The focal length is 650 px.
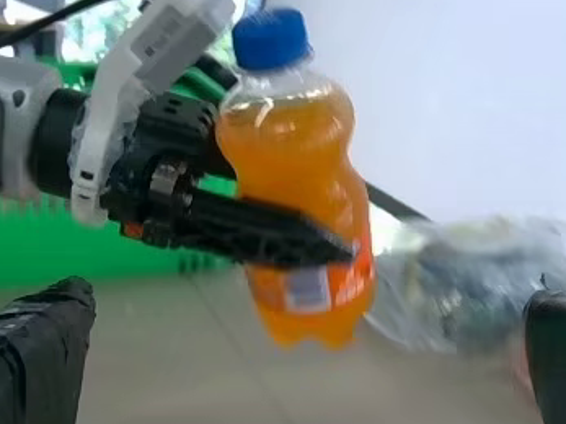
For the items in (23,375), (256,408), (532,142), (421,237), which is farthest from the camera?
(532,142)

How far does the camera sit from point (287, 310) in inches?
11.22

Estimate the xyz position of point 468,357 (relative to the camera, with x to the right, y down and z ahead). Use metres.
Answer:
(0.134, 0.106, 0.471)

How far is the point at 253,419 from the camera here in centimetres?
42.5

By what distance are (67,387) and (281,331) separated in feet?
0.721

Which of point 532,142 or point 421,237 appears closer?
point 421,237

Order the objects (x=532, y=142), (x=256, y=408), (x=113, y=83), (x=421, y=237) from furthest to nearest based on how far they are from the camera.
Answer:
1. (x=532, y=142)
2. (x=421, y=237)
3. (x=256, y=408)
4. (x=113, y=83)

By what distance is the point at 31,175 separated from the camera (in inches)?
11.43

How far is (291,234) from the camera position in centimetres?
25.9

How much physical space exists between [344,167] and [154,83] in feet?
0.279

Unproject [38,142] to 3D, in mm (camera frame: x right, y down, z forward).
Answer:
(-108, -31, 283)

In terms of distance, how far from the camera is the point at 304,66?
9.84 inches

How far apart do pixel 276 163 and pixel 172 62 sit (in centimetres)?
6.0

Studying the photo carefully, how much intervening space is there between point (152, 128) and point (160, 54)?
0.099 ft

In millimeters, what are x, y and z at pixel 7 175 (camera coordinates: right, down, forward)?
(-125, -17, 288)

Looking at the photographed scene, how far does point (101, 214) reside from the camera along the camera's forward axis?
27.9 centimetres

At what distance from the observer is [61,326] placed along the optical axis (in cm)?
8.2

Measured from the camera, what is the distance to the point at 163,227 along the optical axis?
0.884ft

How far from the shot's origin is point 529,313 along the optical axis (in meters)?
0.101

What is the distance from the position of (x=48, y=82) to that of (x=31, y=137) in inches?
1.07

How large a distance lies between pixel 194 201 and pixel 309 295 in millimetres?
63

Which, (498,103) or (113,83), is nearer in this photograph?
(113,83)
